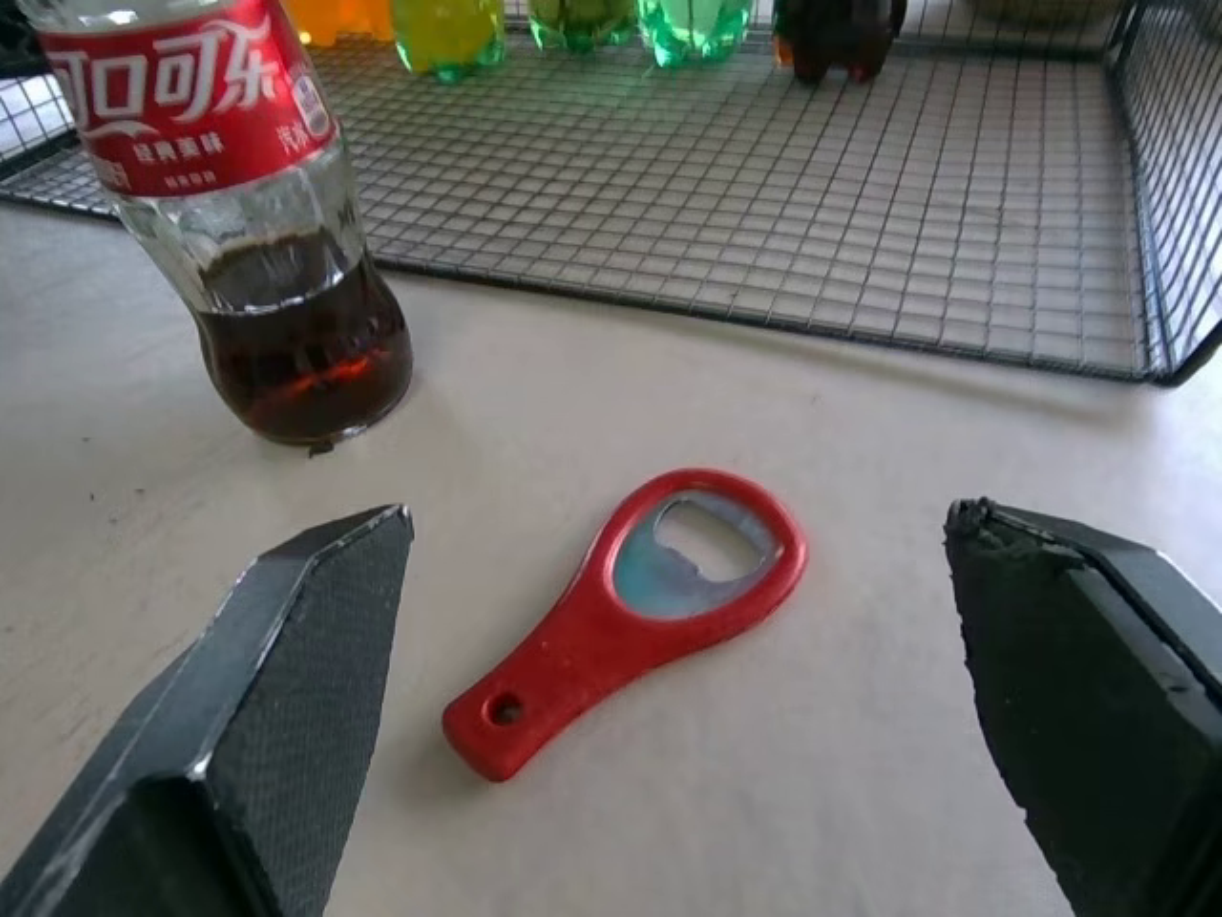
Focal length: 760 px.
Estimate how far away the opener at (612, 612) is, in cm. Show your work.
True span: about 9.2 cm
Edges: (444, 725), (777, 502)
Span in the image = sqrt((777 - 444)^2 + (725 - 502)^2) = 401 px
Depth = focal length * true span / span in the image = 760 * 9.2 / 401 = 17.4 cm
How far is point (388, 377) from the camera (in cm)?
22.2
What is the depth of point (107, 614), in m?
0.184
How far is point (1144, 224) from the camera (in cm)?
25.7
